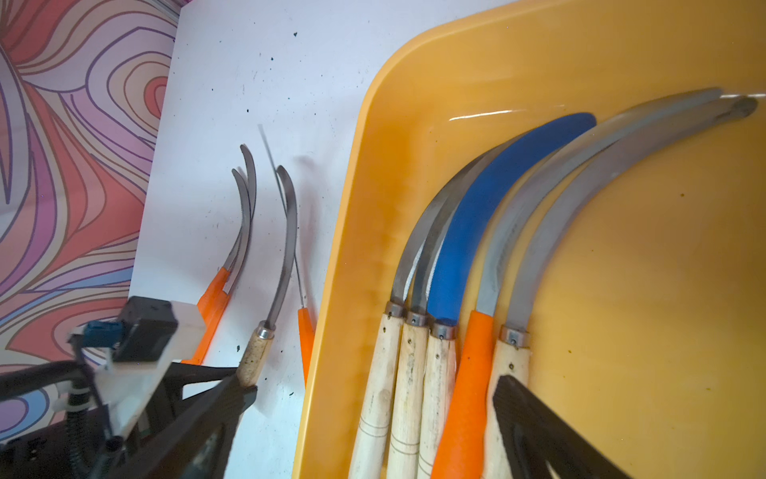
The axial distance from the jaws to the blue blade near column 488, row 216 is 121 millimetres.
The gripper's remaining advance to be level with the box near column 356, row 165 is 128 millimetres.
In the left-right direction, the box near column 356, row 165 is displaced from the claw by 12 millimetres to the left.
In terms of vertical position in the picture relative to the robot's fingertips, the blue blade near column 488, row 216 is further up.
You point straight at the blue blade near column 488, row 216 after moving 85 millimetres to the right and 15 millimetres up.
